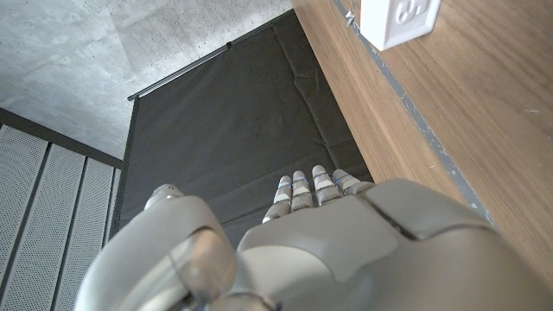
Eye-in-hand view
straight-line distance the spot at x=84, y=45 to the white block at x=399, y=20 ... 122.2 centimeters
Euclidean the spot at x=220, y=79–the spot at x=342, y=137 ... 57.8 centimeters
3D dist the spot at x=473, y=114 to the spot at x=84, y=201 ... 175.3 centimeters
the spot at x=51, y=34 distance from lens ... 80.1 centimeters
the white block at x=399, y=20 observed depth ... 19.0 centimeters
